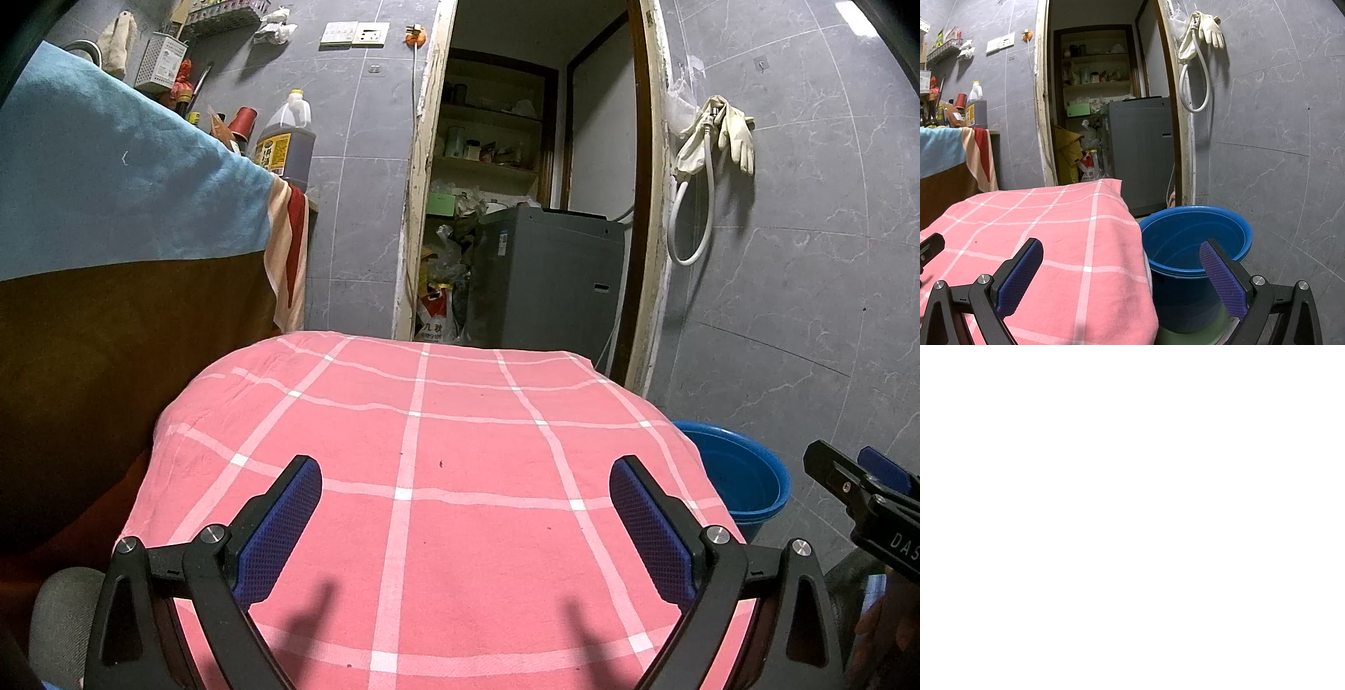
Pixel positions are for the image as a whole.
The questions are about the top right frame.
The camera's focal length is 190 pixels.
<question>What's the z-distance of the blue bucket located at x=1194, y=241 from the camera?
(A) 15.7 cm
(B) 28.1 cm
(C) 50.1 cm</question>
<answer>C</answer>
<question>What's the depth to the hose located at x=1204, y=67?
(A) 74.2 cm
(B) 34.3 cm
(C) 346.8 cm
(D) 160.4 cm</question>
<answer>A</answer>
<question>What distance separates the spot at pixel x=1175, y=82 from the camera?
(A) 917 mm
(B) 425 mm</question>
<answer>A</answer>
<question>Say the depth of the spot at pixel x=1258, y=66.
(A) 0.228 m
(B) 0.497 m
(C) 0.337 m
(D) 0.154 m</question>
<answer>B</answer>
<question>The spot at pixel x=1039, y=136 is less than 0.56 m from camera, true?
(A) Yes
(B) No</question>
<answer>B</answer>
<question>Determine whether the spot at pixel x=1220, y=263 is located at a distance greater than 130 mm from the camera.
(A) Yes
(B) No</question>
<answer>B</answer>
